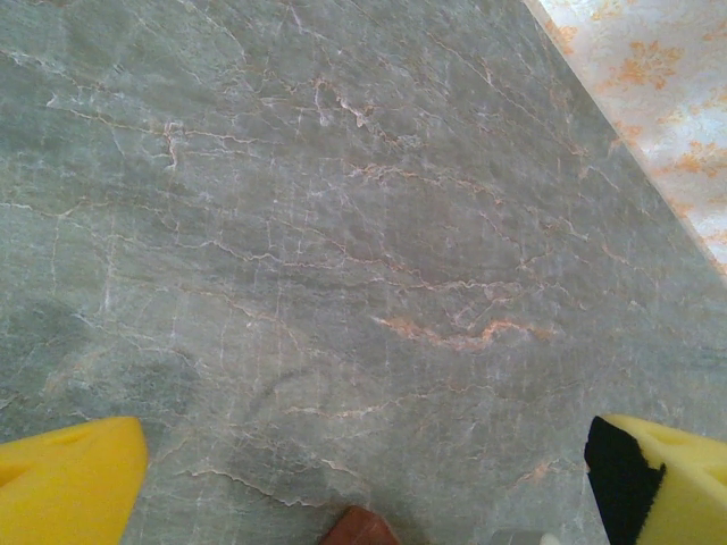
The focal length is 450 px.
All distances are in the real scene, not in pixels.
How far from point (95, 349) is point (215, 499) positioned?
82 millimetres

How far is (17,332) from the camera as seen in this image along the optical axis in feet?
0.52

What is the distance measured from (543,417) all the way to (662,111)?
353 millimetres

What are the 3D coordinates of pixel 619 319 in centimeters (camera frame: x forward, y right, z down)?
(41.5, 24.5, 4.3)

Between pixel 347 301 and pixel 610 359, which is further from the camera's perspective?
pixel 610 359

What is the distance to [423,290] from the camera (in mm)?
275

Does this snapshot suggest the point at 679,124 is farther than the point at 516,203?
Yes

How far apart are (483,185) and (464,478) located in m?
0.20

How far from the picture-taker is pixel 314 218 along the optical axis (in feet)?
0.78

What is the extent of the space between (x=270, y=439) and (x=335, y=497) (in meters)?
0.05

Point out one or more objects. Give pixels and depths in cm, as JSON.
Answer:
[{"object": "table", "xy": [341, 227], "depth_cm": 24.5}]

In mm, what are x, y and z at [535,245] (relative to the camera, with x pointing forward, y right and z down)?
(348, 139, -22)

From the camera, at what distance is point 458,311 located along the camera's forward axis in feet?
0.95

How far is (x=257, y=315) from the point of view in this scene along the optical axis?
0.21 metres

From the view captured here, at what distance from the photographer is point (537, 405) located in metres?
0.33

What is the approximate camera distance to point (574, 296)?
37.4 cm

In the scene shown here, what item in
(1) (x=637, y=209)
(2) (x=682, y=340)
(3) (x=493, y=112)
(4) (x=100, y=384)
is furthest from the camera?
(2) (x=682, y=340)

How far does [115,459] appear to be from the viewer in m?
0.08
